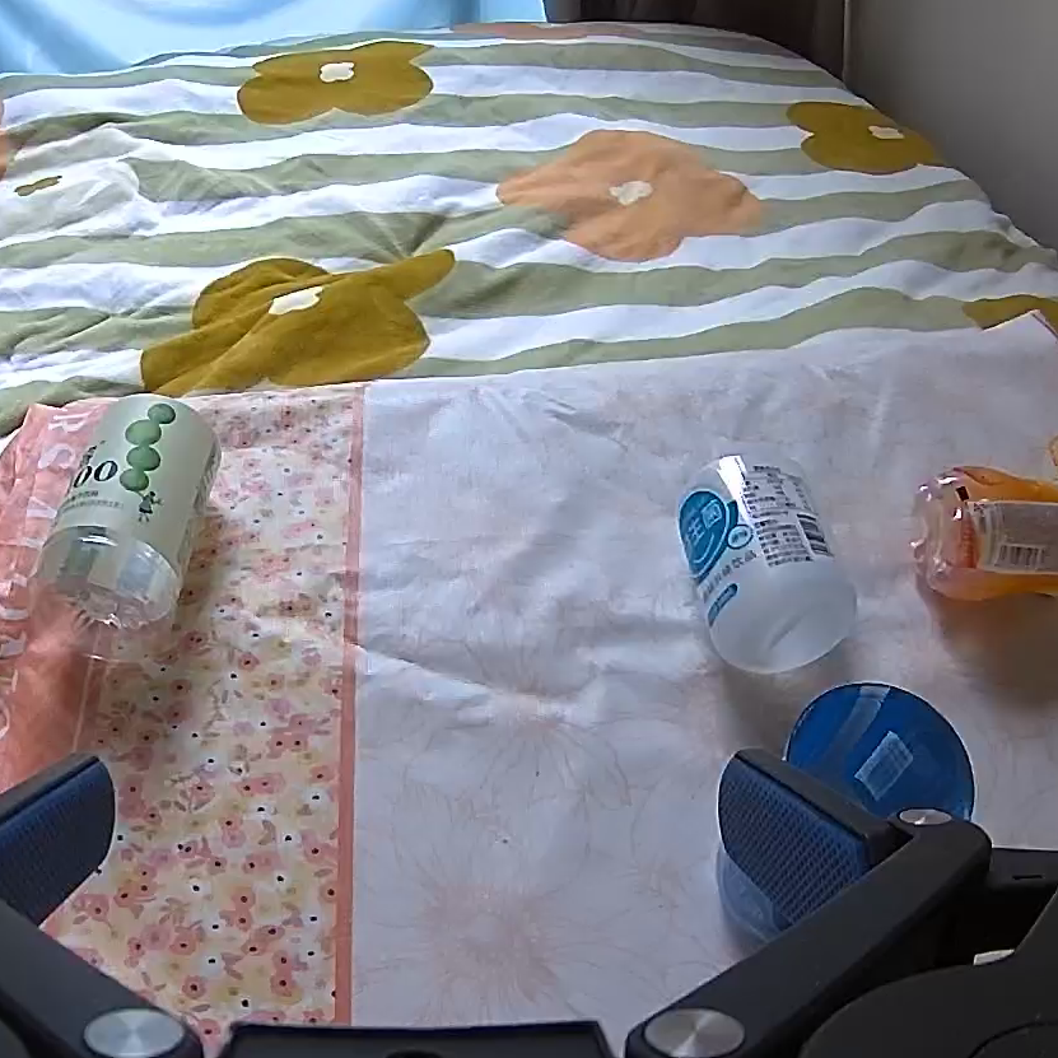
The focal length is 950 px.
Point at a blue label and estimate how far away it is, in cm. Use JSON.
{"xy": [767, 567], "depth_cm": 33.5}
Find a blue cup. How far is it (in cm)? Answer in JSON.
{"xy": [881, 758], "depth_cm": 25.0}
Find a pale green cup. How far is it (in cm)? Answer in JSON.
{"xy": [130, 516], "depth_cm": 36.7}
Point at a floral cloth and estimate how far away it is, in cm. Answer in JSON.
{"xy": [563, 681], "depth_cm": 37.5}
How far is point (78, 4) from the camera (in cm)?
142.1
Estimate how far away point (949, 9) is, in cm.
106.2
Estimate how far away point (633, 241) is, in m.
0.903
